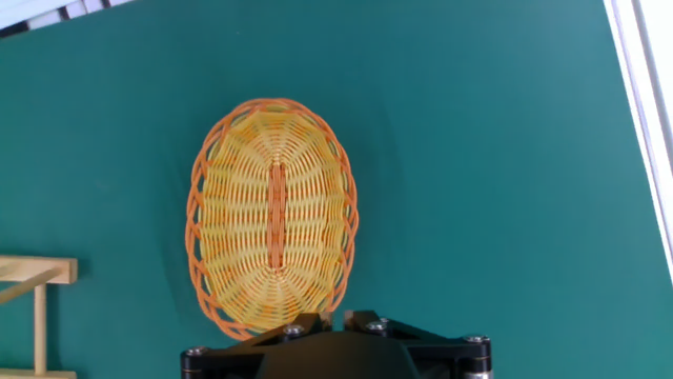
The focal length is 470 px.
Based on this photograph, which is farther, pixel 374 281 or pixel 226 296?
pixel 374 281

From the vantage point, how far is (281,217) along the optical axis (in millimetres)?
450

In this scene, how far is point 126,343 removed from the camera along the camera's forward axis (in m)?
0.47

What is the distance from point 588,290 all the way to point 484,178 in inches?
6.03

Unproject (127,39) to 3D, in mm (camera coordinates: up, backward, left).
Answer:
(145, -442, 197)

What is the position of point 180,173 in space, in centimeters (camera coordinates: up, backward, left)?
(2.2, -45.3, 15.3)

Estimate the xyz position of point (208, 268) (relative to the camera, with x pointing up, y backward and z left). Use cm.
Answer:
(-6.6, -43.3, 12.0)

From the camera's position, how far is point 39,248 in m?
0.46

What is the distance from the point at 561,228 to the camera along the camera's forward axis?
1.533 feet

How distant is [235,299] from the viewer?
440mm

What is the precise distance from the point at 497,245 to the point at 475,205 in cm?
4.5

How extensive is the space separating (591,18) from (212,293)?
43.8 cm

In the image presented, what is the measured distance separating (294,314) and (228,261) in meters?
0.08

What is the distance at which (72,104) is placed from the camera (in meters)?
0.45

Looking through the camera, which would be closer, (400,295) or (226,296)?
(226,296)

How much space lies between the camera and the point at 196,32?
44.4cm

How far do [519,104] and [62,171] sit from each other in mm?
439

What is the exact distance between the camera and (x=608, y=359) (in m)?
0.48

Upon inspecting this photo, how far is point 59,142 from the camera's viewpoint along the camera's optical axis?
1.469ft

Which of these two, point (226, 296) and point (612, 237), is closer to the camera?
point (226, 296)

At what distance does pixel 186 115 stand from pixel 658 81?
1.492 feet
